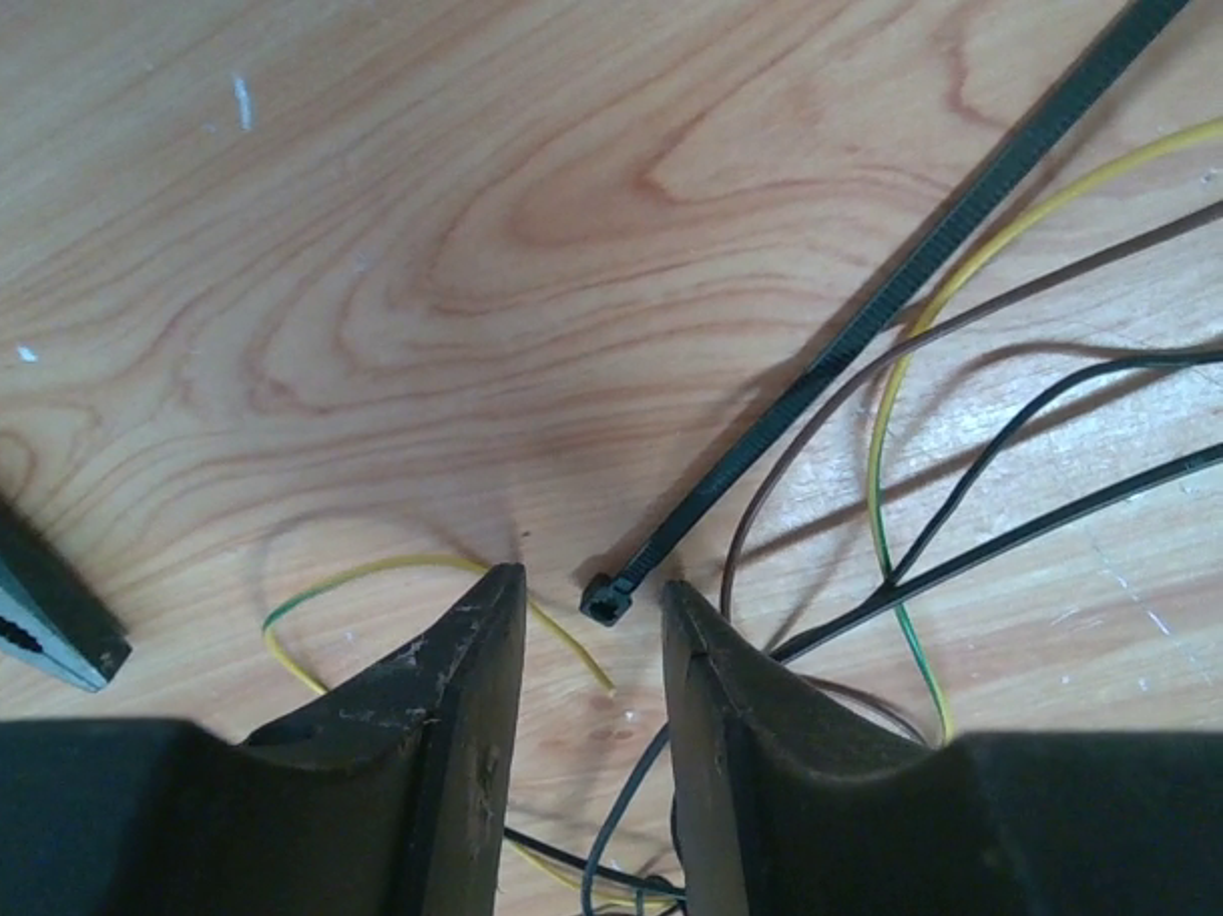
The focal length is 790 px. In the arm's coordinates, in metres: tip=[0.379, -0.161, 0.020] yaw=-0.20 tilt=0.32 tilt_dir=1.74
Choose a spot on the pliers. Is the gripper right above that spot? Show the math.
Pliers: pixel (11, 593)
Where the gripper would land: (588, 586)
Offset right in the image ≈ -0.111 m
Offset up in the image ≈ -0.003 m
Image right, in the arm's axes = (cos(yaw), sin(yaw)) = (cos(-0.20), sin(-0.20)) = (0.980, -0.199)
Image up, in the arm's axes = (-sin(yaw), cos(yaw)) = (0.199, 0.980)
Move = offset right × image right + offset up × image up = -0.111 × (0.980, -0.199) + (-0.003) × (0.199, 0.980) = (-0.109, 0.019) m
Goal = tip + move = (0.379, -0.161) + (-0.109, 0.019) = (0.270, -0.142) m
Length of the move = √((-0.109)² + 0.019²) = 0.111 m
Lined up (within 0.02 m)? 0.111 ≥ 0.02, so no
